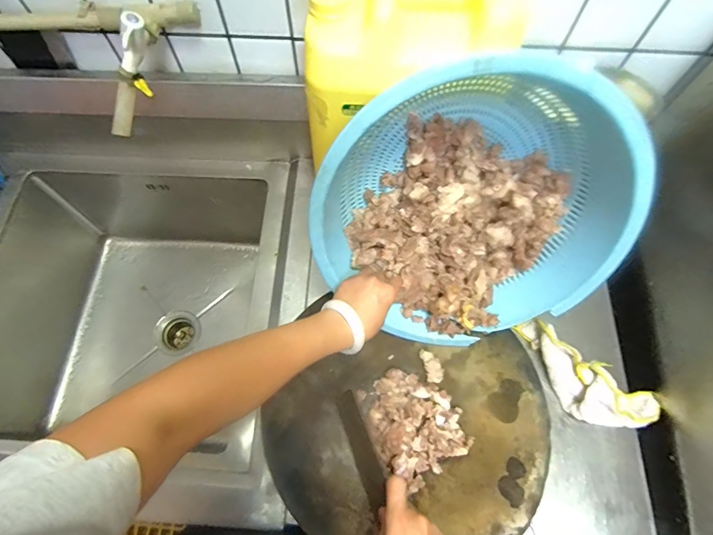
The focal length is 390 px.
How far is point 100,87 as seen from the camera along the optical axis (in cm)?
68.9

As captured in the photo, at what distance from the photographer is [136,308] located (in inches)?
36.60

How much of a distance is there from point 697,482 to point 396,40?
685 millimetres

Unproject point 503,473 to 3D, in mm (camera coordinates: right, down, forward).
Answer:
(197, 277, 517)

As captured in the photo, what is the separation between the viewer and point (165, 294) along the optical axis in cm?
95.4

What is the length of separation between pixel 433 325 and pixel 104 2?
2.206 feet

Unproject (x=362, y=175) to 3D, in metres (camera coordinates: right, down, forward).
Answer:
(0.007, -0.129, 0.554)

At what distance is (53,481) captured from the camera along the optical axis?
0.202 m

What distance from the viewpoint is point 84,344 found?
88.6cm

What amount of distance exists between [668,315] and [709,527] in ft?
0.891

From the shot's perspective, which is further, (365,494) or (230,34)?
(230,34)

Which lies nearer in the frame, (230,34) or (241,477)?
(241,477)

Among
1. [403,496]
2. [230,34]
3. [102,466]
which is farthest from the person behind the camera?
[230,34]

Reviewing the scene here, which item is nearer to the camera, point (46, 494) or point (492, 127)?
point (46, 494)

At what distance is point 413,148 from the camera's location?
0.519 meters

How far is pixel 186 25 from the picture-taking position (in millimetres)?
589

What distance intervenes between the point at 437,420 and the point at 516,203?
309mm

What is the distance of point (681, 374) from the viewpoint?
1.831 feet

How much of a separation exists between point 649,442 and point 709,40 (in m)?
0.565

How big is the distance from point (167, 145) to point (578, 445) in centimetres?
89.9

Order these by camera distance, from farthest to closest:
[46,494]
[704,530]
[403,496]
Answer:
[704,530]
[403,496]
[46,494]

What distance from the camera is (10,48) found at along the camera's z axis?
24.61 inches

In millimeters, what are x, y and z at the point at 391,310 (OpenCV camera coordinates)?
(52, 65, 576)
